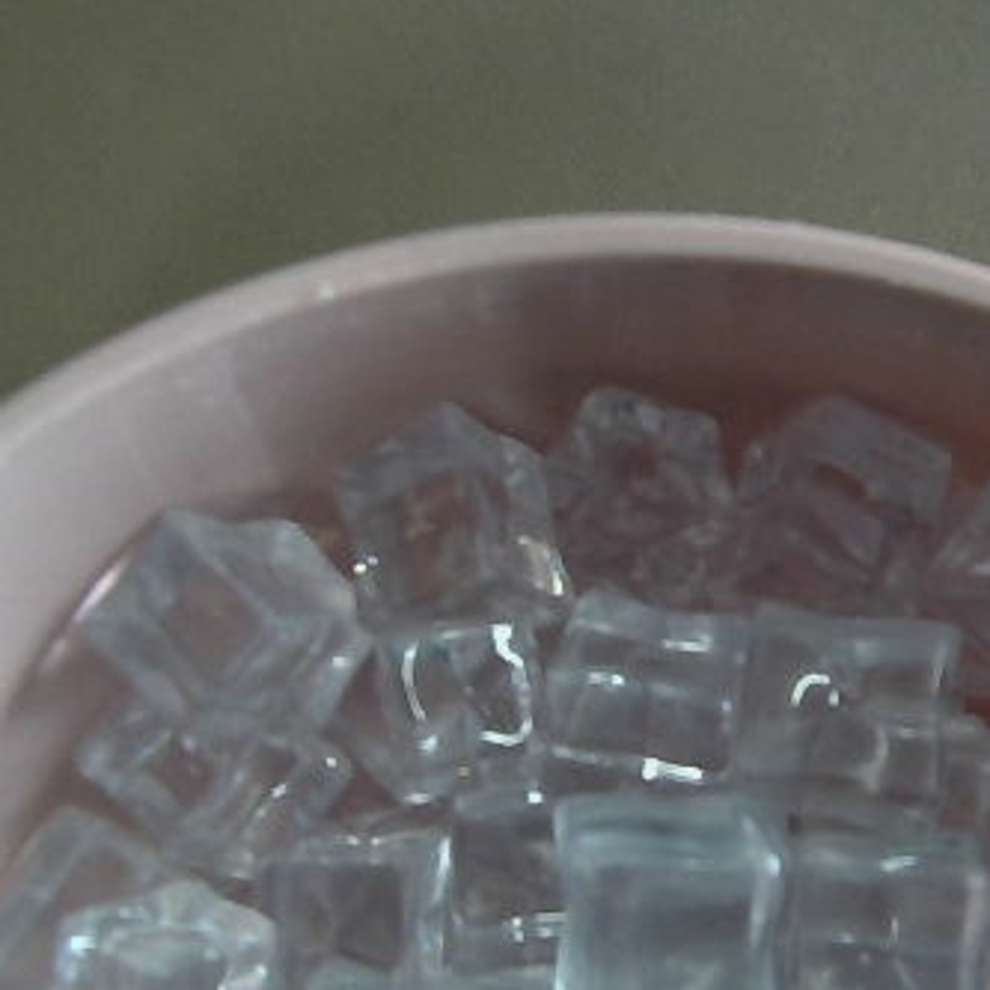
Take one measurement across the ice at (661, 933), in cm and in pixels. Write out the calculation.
Actual span ≈ 2.4 cm
Endpoints: (566, 933), (774, 933)
Span in the image = 774 − 566 = 208 px
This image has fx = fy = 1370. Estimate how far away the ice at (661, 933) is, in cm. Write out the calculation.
Distance from the camera = focal length × actual span / span in the image = 1370 × 2.4 / 208 = 15.8 cm
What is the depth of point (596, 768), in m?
0.171
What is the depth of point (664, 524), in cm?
17.4
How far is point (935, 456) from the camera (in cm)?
17.0
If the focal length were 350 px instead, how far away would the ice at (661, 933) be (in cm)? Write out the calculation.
Distance from the camera = focal length × actual span / span in the image = 350 × 2.4 / 208 = 4.0 cm
